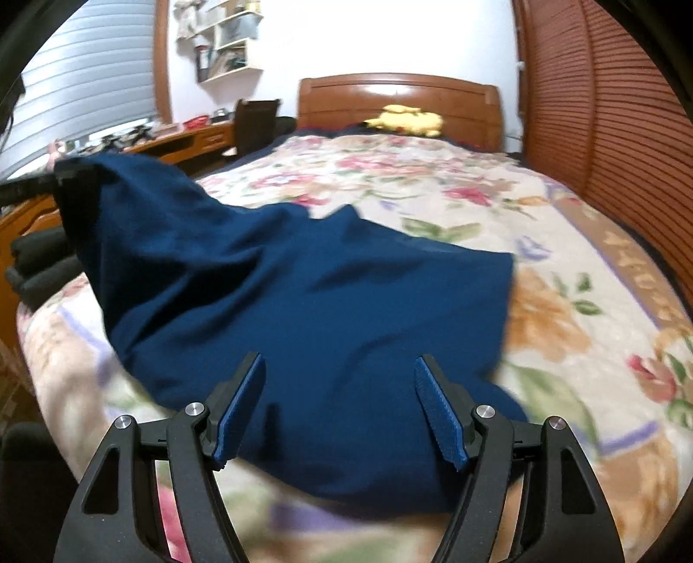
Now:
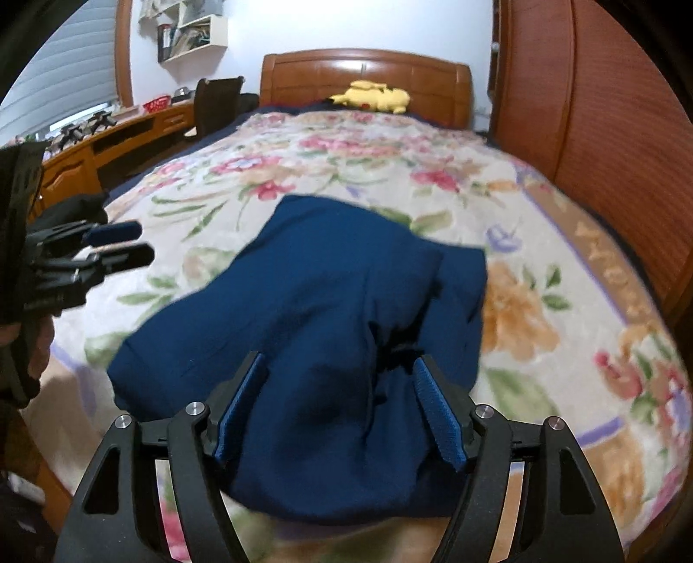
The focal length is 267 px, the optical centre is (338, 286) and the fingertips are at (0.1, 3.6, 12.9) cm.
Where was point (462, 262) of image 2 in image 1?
[488, 265]
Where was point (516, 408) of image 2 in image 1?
[547, 408]
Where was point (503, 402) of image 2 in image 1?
[535, 402]
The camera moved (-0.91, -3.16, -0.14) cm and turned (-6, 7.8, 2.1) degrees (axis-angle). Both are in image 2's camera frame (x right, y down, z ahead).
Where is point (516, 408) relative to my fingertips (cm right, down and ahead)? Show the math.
Same point in image 1: (547, 408)
Lens distortion: large, but it mostly cancels out here
Corrected for the turn = (547, 408) rotated by (6, -7.8, -2.1) degrees = (491, 361)
Disparity in y = 361 - 408 = -47 px
Pixels from centre = 361 - 286 = 75 px
Depth = (focal length · move down - pixels from centre · move ahead) / disparity = (267 · (-3.16) - 75 · (-0.14)) / (-47) = (-843.72 - (-10.5)) / (-47) = -833.22 / (-47) = 17.7 cm
Right of the camera ≈ 15.5 cm
Down from the camera ≈ 10.6 cm
Offset = (right, down, depth) - fingertips = (15.5, 10.6, 17.7) - (0.1, 3.6, 12.9) = (15.4, 7.0, 4.8) cm
Between the fingers? no
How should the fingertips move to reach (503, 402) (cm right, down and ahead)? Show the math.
Same point in image 1: (535, 402)
Lens distortion: large, but it mostly cancels out here
Corrected for the turn = (535, 402) rotated by (6, -7.8, -2.1) degrees = (481, 356)
Disparity in y = 356 - 402 = -46 px
Pixels from centre = 356 - 286 = 70 px
Depth = (focal length · move down - pixels from centre · move ahead) / disparity = (267 · (-3.16) - 70 · (-0.14)) / (-46) = (-843.72 - (-9.8)) / (-46) = -833.92 / (-46) = 18.1 cm
Right of the camera ≈ 14.1 cm
Down from the camera ≈ 9.9 cm
Offset = (right, down, depth) - fingertips = (14.1, 9.9, 18.1) - (0.1, 3.6, 12.9) = (14.0, 6.3, 5.2) cm
Between the fingers? no
